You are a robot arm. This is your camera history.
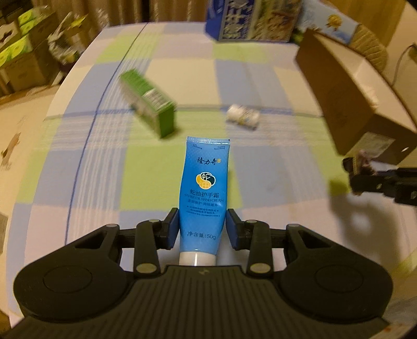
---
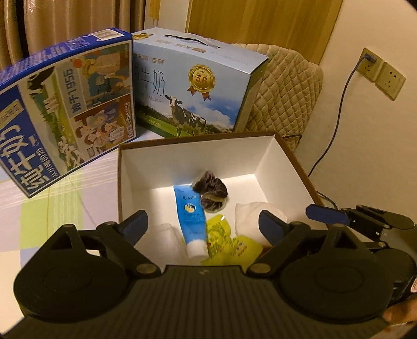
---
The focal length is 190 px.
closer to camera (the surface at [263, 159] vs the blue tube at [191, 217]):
blue tube at [191, 217]
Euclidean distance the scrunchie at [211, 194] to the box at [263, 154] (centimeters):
13
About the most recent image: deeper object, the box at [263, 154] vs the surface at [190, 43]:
box at [263, 154]
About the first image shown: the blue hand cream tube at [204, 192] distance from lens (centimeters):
17
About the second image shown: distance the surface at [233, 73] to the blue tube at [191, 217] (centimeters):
23
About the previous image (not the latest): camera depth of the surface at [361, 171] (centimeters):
17
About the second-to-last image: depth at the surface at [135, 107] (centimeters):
28
